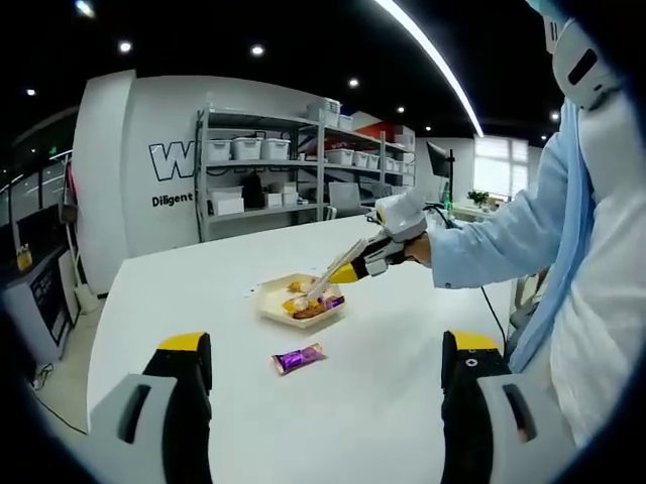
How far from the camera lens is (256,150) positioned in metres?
2.057

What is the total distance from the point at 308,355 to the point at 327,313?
0.383ft

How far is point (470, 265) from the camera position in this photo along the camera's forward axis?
29.5 cm

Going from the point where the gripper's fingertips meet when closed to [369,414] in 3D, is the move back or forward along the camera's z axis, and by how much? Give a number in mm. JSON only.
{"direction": "forward", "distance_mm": 96}

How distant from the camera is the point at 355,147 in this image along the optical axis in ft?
13.398

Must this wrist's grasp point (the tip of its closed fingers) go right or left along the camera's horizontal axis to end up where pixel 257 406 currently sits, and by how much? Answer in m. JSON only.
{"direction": "left", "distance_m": 0.096}

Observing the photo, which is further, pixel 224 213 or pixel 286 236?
pixel 224 213

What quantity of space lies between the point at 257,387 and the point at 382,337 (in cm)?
25.3

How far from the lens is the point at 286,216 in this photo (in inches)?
120.02

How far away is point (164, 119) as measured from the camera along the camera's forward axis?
1.669 meters

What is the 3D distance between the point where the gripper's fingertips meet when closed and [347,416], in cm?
21.5

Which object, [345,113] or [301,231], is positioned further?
[345,113]

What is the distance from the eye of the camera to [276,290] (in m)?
0.547

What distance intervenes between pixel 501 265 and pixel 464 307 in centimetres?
25.2

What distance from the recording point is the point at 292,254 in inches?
33.18

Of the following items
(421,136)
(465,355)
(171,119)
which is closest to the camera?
(465,355)

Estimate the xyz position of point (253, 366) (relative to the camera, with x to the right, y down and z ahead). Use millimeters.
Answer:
(-125, 213, 304)

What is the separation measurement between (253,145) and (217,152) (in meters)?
0.399

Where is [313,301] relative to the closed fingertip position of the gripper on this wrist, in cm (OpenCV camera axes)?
(-2.7, 8.1, 32.8)

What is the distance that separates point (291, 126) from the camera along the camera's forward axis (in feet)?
8.788

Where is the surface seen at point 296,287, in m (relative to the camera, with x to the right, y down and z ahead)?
(-0.080, 0.121, 0.546)

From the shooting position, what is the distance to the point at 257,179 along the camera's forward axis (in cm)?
256.7

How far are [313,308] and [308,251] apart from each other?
1.504ft

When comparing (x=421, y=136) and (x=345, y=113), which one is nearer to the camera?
(x=345, y=113)

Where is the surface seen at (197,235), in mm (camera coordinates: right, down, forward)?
(-1607, -77, 2301)

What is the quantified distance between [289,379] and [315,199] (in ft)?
10.267

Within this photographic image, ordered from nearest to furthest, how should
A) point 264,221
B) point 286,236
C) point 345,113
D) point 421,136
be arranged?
point 286,236
point 264,221
point 345,113
point 421,136
